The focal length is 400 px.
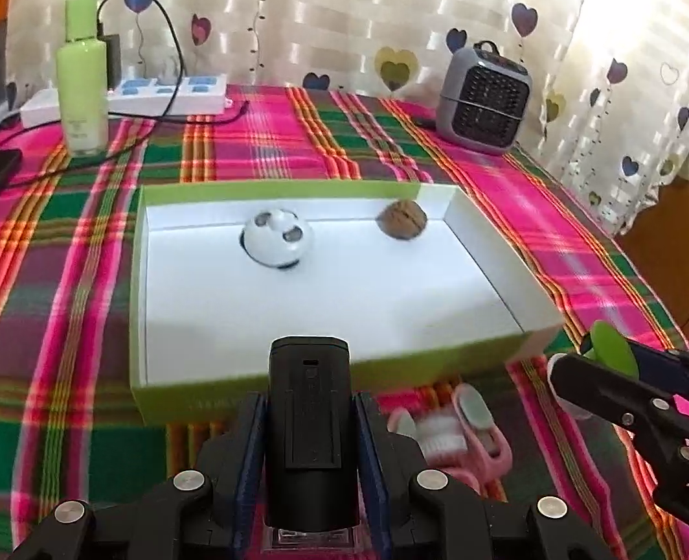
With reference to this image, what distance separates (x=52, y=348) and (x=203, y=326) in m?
0.087

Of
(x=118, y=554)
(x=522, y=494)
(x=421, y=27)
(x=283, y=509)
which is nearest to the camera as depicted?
(x=118, y=554)

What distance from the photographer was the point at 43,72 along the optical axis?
39.7cm

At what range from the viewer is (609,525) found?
6.34 inches

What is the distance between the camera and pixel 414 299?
0.255 meters

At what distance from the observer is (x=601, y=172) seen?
819 millimetres

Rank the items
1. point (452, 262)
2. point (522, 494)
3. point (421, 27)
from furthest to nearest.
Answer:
1. point (421, 27)
2. point (452, 262)
3. point (522, 494)

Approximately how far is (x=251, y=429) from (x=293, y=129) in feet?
1.227

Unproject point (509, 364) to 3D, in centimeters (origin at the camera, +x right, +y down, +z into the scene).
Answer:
(10.5, 5.2, 23.3)

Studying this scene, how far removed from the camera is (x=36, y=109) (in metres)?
0.325

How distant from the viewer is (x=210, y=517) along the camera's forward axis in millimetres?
66

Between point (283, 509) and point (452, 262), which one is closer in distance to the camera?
point (283, 509)

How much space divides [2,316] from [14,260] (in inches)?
1.99

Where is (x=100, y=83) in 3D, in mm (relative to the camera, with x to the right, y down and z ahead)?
(-209, -178, 273)

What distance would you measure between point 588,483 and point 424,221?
0.691 feet

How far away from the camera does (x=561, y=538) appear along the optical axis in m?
0.055

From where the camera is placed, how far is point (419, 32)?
53.3 cm

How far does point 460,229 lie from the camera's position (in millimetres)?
312

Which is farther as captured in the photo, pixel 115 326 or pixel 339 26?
pixel 339 26

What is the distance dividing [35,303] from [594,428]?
0.356 meters

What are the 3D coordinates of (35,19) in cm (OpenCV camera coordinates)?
(-41.6, -37.9, 34.0)

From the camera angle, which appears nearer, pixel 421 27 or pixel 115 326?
pixel 115 326

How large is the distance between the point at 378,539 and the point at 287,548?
4.1 centimetres
